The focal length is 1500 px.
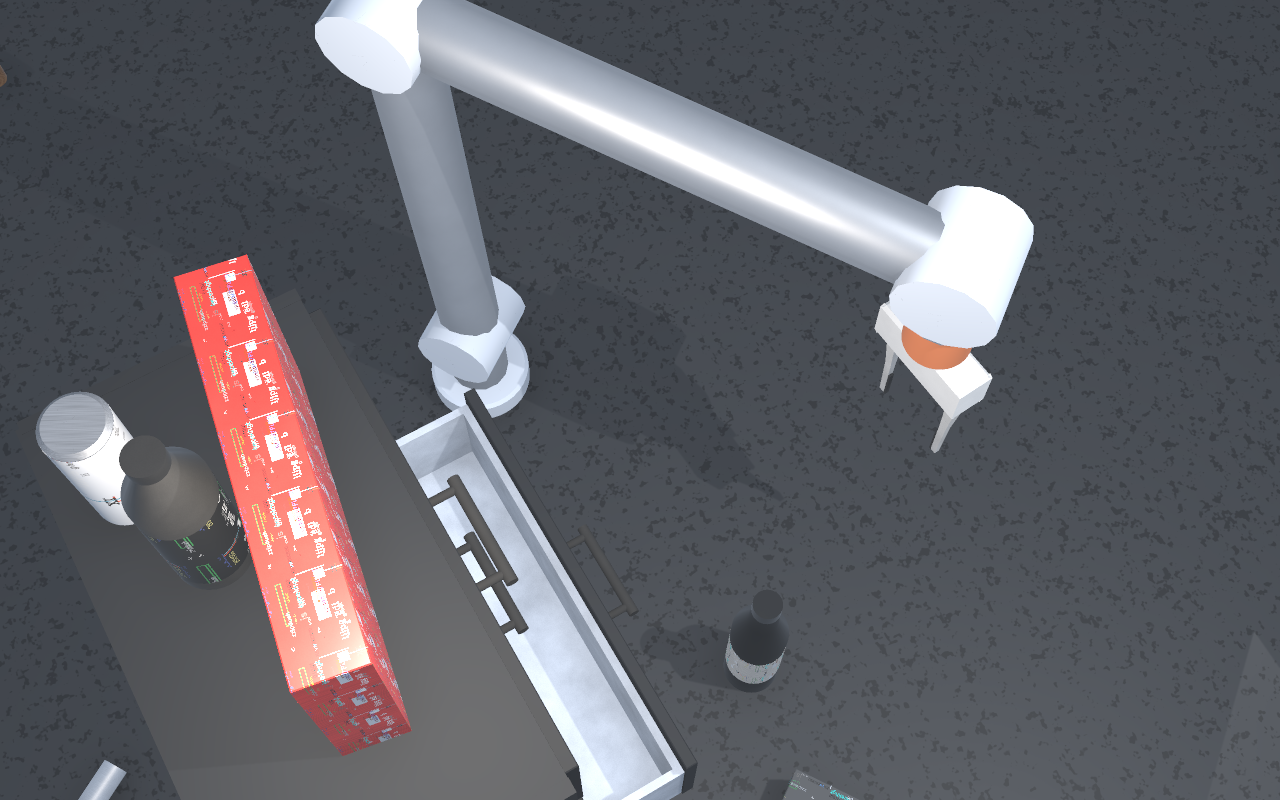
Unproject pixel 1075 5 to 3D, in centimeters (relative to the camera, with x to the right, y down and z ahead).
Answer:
(60.1, -54.4, 206.9)

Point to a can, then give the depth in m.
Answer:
[87, 449], 1.025 m

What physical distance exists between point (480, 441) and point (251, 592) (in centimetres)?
42.6

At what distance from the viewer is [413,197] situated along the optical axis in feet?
4.632

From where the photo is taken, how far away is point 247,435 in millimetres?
974

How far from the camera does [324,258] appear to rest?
1.891m

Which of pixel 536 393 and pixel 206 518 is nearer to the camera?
pixel 206 518

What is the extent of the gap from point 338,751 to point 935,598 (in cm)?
84.3

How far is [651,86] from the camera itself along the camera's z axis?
1.192 m

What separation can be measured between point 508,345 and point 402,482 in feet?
2.150

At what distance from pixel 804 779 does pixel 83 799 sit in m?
0.759

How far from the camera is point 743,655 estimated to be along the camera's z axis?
5.062ft

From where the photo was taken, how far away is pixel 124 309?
6.097 ft

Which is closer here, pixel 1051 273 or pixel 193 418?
pixel 193 418

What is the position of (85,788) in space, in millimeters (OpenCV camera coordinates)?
(-596, 417, 1612)

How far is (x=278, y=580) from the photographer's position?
0.933 meters

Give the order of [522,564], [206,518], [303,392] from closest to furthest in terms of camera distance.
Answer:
[206,518], [303,392], [522,564]

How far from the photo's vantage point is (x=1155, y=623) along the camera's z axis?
5.570 ft
